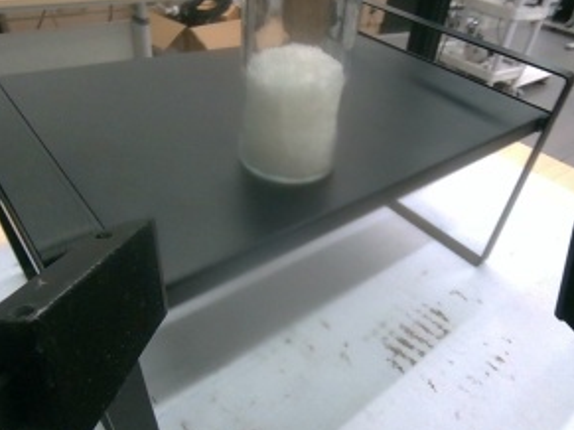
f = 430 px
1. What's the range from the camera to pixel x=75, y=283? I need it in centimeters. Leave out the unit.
6.6
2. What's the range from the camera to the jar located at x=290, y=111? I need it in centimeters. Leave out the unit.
17.6
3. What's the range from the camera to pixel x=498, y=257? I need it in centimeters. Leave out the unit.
39.8
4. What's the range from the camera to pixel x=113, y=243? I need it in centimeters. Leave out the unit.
7.9
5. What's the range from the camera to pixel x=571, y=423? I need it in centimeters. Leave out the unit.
27.0
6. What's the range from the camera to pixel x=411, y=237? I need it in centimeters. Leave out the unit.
41.0
